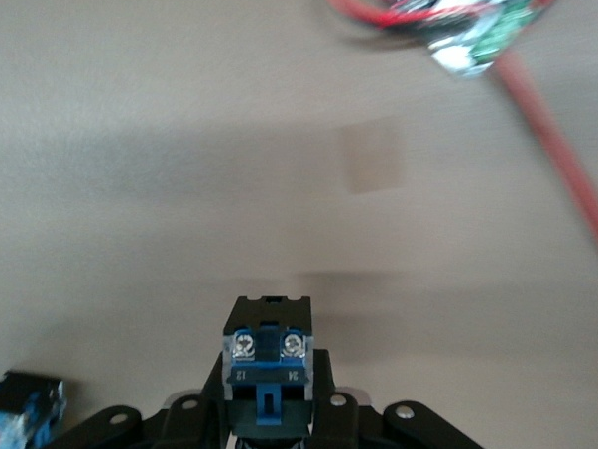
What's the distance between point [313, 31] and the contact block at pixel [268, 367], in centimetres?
12.3 cm.
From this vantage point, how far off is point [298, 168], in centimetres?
16.3 cm.
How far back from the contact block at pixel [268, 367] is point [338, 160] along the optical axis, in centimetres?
4.3 cm.
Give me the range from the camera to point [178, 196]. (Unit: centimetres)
17.3 cm.
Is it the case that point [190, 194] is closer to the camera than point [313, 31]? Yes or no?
No.
